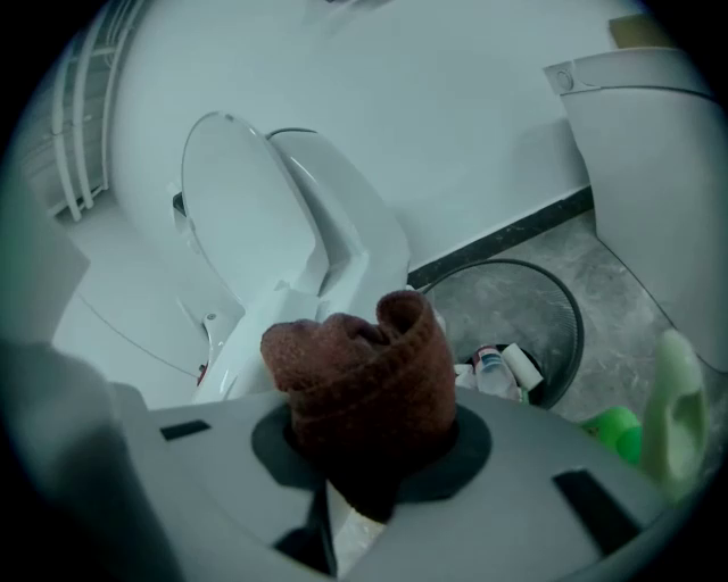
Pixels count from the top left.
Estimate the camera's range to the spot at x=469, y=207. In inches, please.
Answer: I'd say 18.9 inches.
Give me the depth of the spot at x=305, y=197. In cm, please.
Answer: Somewhere near 19.9 centimeters.
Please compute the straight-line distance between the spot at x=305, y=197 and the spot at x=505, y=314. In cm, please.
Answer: Just about 55.3 centimeters.
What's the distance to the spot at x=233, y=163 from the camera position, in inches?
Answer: The spot at x=233, y=163 sits about 7.5 inches away.
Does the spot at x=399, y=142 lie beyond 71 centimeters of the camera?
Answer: no
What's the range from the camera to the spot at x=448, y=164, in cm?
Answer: 41.5 centimeters.
